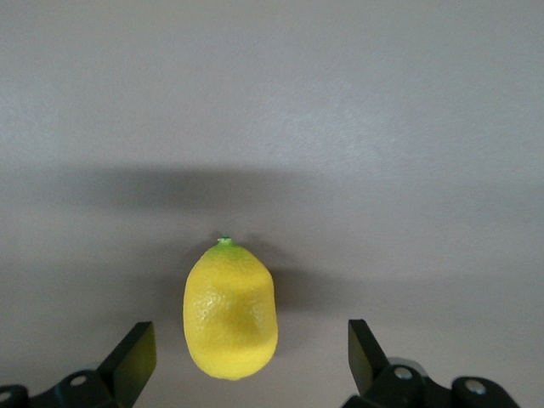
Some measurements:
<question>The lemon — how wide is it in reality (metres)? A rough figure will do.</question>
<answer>0.06m.</answer>
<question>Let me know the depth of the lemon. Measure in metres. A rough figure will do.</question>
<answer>0.19m.</answer>
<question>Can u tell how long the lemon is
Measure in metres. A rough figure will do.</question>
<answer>0.09m.</answer>
